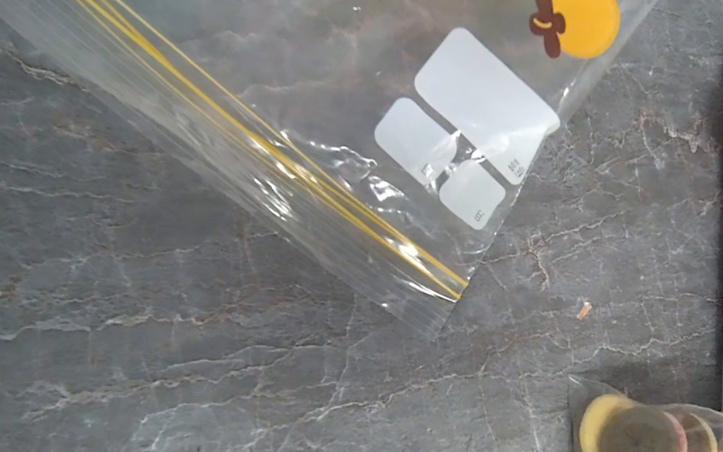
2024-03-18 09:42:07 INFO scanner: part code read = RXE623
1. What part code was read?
The part code read was RXE623.
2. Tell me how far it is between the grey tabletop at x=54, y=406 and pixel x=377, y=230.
11.4 centimetres
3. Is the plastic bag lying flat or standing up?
Lying flat
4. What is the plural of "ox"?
Oxen
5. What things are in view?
A clear zip bag, a marbled grey surface, a small orange-brown scrap and a partly seen round yellowish item
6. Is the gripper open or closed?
Can't tell; no gripper is clearly visible
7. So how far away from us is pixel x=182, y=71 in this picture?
18.8 centimetres
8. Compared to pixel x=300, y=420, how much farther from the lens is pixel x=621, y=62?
6.1 centimetres
